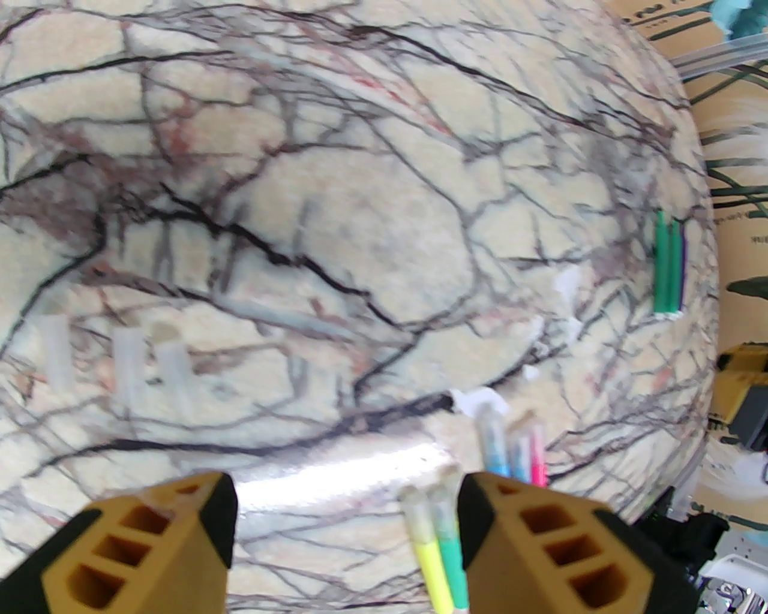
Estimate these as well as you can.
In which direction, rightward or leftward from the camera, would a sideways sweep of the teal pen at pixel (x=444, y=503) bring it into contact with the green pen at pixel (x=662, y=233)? rightward
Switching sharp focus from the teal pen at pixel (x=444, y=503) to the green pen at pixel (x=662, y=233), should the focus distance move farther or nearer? farther
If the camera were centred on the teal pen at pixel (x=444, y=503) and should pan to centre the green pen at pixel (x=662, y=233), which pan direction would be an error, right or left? left
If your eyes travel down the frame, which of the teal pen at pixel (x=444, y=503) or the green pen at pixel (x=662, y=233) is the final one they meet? the teal pen
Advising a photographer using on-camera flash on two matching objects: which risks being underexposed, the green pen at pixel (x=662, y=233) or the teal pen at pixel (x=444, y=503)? the green pen
